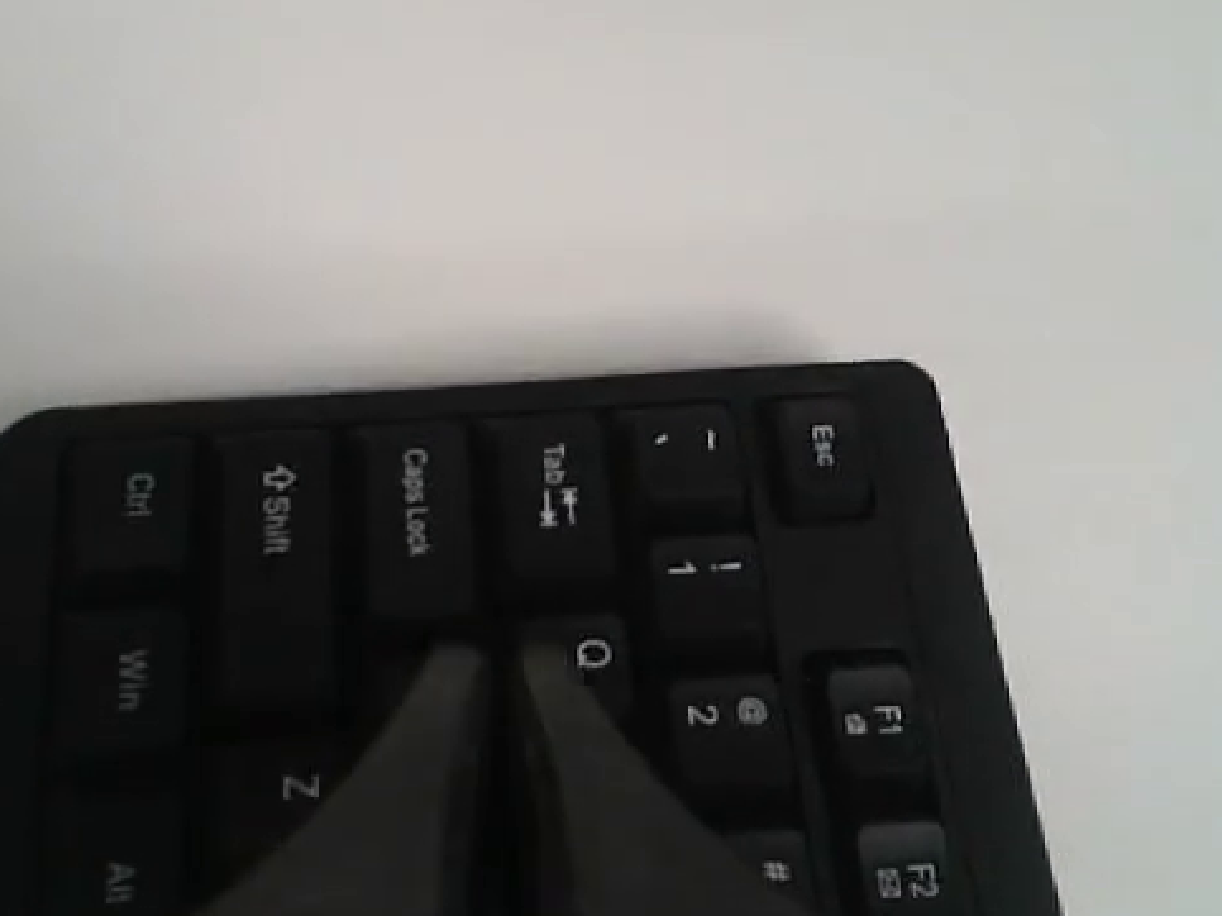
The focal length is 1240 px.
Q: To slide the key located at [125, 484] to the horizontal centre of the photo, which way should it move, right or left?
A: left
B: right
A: B: right
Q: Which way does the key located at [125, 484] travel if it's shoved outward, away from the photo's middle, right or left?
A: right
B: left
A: B: left
